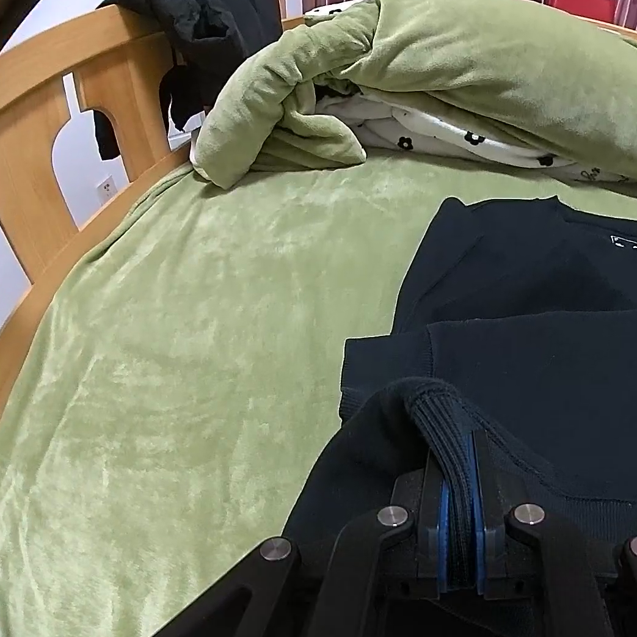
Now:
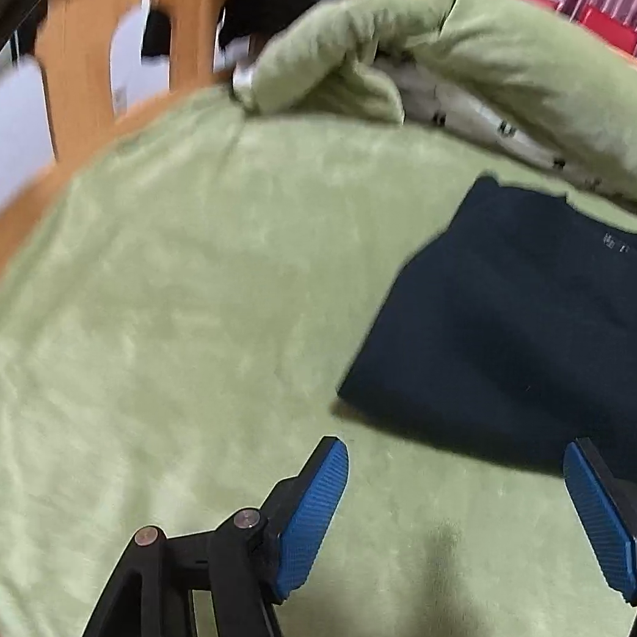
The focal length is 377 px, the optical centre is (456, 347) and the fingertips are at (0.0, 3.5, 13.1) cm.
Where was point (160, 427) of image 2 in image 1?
[133, 554]
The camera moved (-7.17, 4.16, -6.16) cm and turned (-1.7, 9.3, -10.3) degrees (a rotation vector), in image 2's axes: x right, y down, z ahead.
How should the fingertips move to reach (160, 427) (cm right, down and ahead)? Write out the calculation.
Same point in image 1: (133, 554)
Lens distortion: too large to triangulate
Estimated depth ~ 17.6 cm
Right of the camera ~ -18.2 cm
Down from the camera ~ 5.0 cm
From the fingertips = (right, down, depth) - fingertips = (-18.2, 5.0, 17.6) - (0.0, 3.5, 13.1) = (-18.2, 1.5, 4.5) cm
If I closed now, would that point be between the fingertips? no
